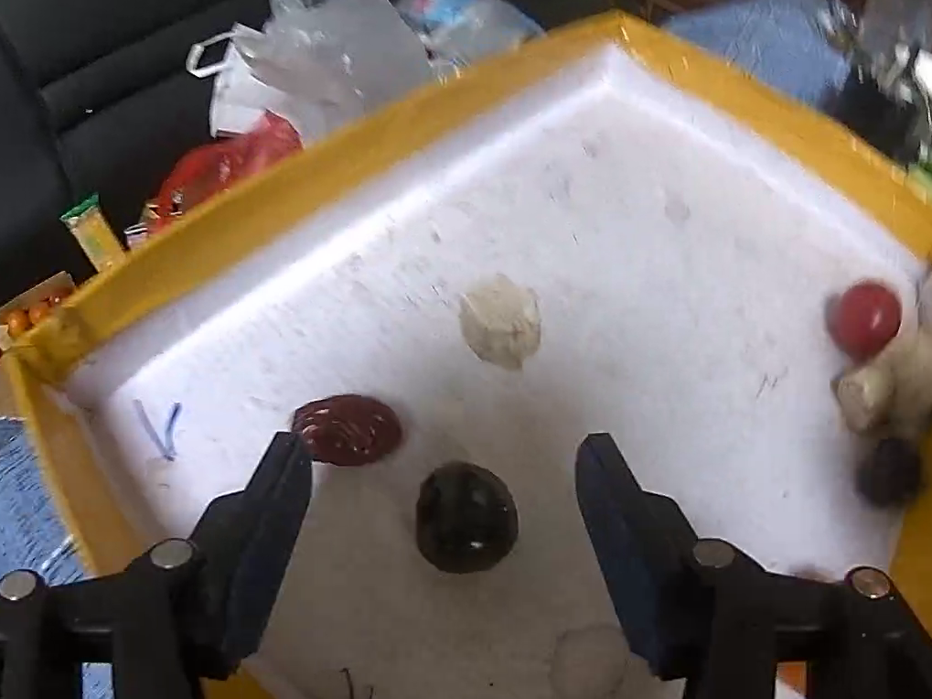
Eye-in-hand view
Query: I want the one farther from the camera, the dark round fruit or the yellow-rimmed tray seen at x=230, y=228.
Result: the yellow-rimmed tray
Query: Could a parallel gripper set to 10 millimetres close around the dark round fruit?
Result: no
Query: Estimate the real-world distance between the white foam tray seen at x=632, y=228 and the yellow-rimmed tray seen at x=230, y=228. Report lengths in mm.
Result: 152 millimetres
